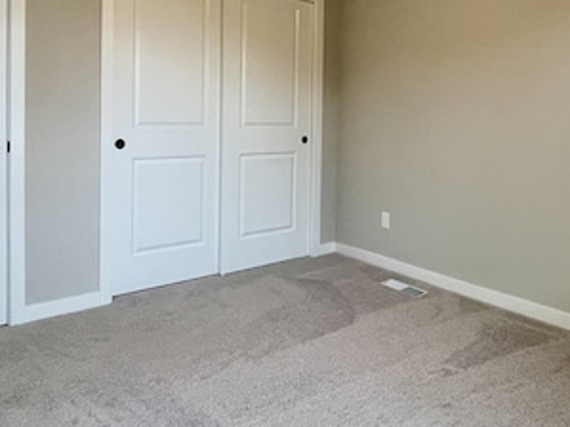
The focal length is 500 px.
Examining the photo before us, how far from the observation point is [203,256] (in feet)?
11.9

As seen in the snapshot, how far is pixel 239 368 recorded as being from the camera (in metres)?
2.41

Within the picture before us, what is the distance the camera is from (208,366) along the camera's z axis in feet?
7.99

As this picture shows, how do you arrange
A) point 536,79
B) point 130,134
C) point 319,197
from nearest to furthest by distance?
point 536,79 → point 130,134 → point 319,197

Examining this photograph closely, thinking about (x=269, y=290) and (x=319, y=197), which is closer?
(x=269, y=290)

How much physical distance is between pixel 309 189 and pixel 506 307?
1.70 metres

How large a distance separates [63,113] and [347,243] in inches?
90.4

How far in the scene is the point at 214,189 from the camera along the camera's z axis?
3.61 meters

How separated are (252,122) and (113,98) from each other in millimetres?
994

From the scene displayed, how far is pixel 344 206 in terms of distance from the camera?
4.14 m

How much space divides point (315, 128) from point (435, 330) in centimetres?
188

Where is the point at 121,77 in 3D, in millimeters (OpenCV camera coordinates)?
(-977, -849, 3078)

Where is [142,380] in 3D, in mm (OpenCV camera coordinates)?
(-576, 665, 2343)

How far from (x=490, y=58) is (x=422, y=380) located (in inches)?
73.1

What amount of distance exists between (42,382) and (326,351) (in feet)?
3.95

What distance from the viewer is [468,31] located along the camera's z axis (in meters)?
2.93

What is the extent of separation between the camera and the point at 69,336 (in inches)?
110

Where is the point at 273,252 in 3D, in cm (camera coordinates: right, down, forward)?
(-6, 26, 395)

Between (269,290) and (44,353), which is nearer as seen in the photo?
(44,353)

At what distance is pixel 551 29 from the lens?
249 centimetres

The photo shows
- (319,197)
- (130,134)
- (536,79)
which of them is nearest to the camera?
(536,79)

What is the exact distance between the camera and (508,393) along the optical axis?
2.12 m

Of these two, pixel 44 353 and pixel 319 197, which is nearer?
pixel 44 353
